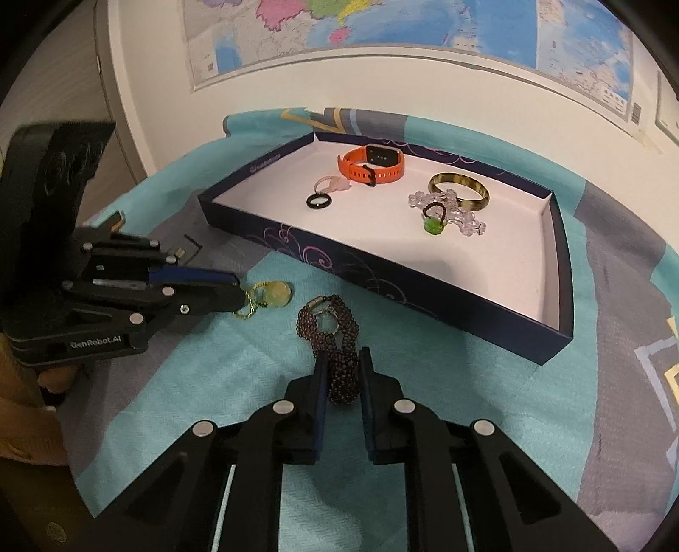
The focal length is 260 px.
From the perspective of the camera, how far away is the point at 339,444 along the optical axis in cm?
10.4

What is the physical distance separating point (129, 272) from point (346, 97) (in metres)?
0.38

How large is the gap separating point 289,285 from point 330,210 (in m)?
0.08

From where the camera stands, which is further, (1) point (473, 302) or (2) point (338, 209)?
(2) point (338, 209)

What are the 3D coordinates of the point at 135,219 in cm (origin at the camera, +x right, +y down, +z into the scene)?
(-28.0, -10.1, 26.1)

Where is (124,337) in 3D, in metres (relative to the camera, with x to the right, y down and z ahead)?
(-0.098, 0.020, 0.086)

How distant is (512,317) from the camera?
106mm

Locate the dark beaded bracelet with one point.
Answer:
(333, 336)

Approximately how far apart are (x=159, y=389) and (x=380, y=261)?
0.15 m

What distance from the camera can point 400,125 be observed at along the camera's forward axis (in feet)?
0.97

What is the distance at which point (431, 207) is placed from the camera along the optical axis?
0.621 feet

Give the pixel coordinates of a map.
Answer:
[381,25]

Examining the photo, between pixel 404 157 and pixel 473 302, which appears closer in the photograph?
pixel 473 302

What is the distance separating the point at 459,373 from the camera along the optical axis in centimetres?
12.0

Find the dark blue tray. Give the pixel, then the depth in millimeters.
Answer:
[381,292], 152 millimeters

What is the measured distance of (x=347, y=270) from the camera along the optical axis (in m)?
0.16

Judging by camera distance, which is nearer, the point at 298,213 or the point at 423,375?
the point at 423,375

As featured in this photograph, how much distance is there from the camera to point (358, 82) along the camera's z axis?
29.5cm

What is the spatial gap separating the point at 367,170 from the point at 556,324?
203 mm

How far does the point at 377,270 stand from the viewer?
0.457 feet
